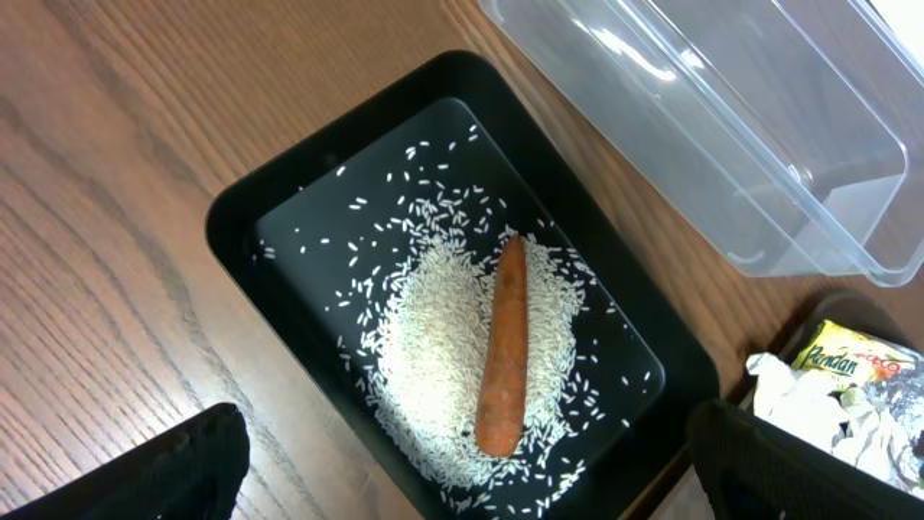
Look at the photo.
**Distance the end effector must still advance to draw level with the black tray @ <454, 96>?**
Still 9.8 inches.

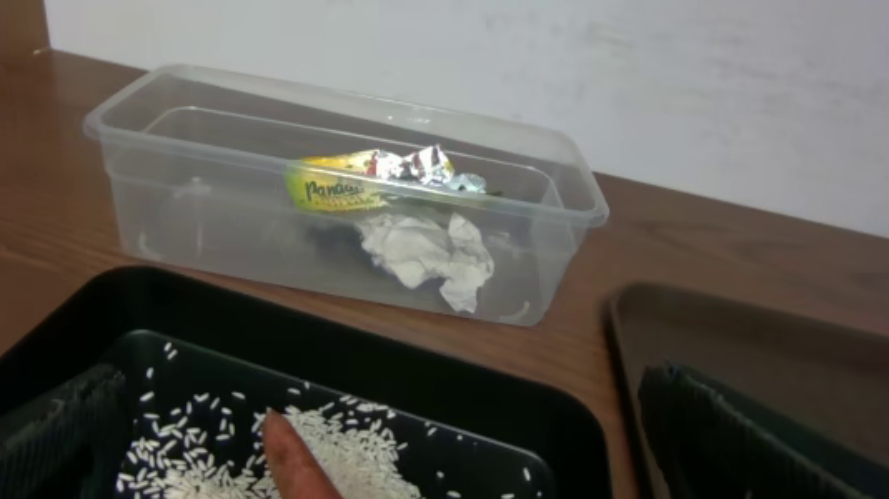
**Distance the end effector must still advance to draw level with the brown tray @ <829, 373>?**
Still 8.3 inches.

